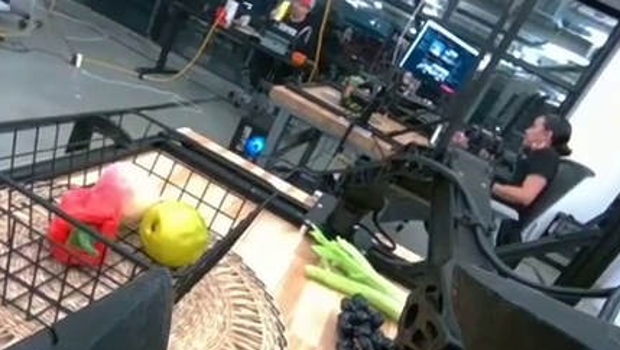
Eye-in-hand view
sensor-to-point at (580, 81) distance:
15.1 ft
the point at (544, 49) z distance from camera:
15.4 ft
closer to camera (the point at (442, 112) vs the point at (122, 39)):
The point at (442, 112)
estimated 3D distance, the point at (544, 49) to the point at (122, 39):
13.4 ft
camera range to the point at (419, 190):
1.6 ft
distant one of the point at (302, 261), the point at (286, 194):
The point at (286, 194)
direct distance the point at (442, 112)–the point at (286, 194):
8.6 ft
